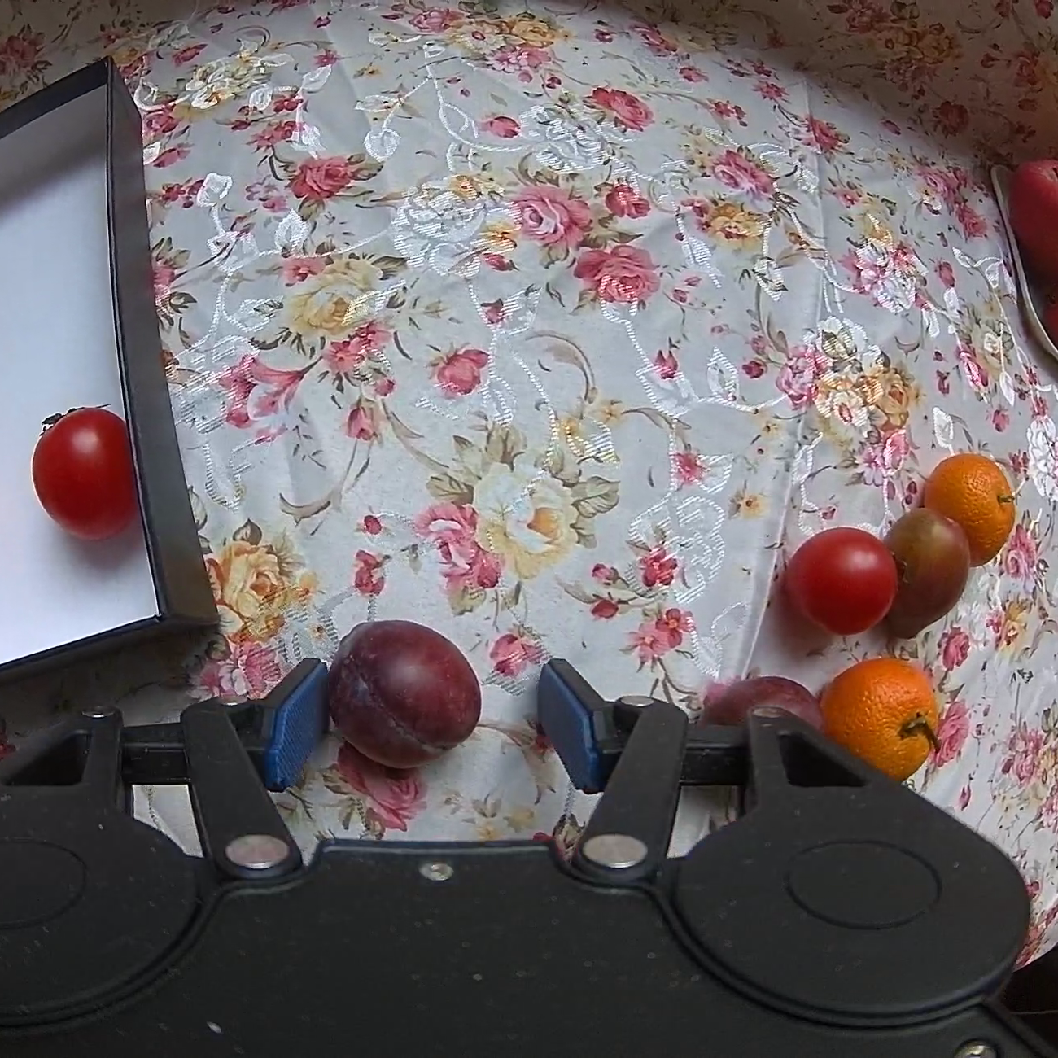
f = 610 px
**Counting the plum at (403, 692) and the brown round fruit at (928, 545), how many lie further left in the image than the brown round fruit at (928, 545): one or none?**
One.

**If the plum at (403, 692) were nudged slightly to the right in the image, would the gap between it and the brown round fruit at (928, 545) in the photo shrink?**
Yes.

